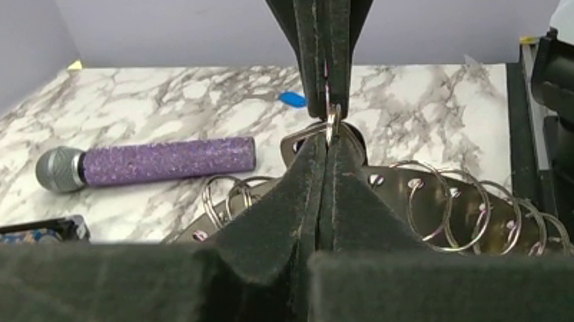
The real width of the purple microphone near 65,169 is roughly 1.6 inches.
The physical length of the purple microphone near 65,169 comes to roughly 9.3 inches.
